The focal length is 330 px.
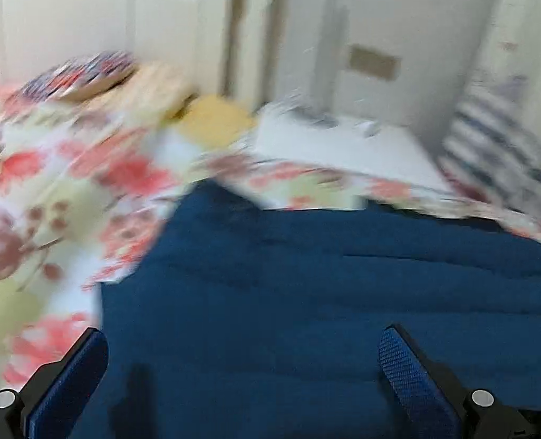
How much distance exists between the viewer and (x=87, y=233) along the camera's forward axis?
0.243 meters

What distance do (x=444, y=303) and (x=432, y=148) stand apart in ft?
3.604

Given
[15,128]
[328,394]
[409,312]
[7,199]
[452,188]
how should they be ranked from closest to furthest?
[328,394]
[409,312]
[7,199]
[15,128]
[452,188]

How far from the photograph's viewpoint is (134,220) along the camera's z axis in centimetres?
27.6

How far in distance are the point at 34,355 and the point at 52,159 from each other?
19.5cm

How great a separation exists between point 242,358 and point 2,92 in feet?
4.427

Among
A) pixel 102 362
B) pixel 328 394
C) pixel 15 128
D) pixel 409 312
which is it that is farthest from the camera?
pixel 15 128

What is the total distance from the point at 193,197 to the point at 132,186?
4.47 inches

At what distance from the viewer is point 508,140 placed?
70.4cm

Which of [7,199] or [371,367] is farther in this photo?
[7,199]

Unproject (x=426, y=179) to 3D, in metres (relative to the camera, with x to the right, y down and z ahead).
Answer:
(0.409, -0.109, 0.778)

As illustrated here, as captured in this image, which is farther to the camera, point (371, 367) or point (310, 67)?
point (310, 67)

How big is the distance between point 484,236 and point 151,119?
0.395 m

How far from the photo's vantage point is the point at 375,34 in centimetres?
89.4

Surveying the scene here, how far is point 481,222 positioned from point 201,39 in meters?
0.928

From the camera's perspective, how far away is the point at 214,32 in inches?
34.57

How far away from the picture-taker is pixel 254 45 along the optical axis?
0.897 meters

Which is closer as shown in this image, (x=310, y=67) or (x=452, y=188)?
(x=452, y=188)

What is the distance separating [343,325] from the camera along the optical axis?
0.537 feet

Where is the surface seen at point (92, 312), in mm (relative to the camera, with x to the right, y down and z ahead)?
(-124, 64, 196)

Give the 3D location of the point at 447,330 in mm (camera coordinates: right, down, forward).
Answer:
(106, 64, 163)

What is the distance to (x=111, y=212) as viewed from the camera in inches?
10.70

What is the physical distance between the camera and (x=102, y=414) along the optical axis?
0.110 m
